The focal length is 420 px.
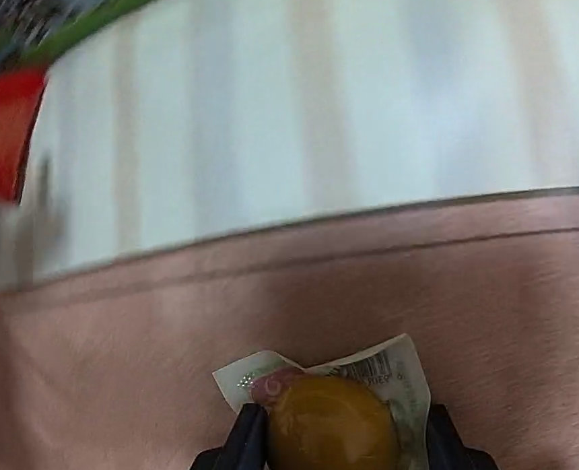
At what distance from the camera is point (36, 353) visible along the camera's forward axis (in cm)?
19.5

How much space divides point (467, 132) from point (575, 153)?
0.034 meters

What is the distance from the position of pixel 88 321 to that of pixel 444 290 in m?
0.153

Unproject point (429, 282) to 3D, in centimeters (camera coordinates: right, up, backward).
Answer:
(4.1, -1.4, -11.8)

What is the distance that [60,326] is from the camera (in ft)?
0.603

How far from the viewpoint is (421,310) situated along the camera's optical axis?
11.9cm

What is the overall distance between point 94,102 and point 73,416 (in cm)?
15.8

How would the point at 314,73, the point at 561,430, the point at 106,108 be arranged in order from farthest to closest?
the point at 106,108 > the point at 314,73 > the point at 561,430

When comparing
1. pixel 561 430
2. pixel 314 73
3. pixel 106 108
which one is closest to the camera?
pixel 561 430

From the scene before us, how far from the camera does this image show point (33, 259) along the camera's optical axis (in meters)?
0.190

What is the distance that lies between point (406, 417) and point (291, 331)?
0.160 feet

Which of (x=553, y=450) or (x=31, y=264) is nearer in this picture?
(x=553, y=450)

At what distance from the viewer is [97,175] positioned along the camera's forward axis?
0.170m

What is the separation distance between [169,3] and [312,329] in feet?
0.506

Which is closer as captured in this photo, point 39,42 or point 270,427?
point 270,427

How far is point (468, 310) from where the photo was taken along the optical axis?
0.372 ft

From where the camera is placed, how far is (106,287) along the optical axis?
0.548ft

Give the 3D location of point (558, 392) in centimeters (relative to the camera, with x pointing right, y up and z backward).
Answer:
(8.2, -4.6, -10.1)

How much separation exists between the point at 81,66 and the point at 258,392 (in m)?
0.178

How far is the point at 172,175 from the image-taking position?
153 millimetres

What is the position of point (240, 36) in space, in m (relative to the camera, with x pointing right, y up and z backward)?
(-0.021, 0.077, -0.147)

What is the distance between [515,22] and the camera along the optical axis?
0.109 meters
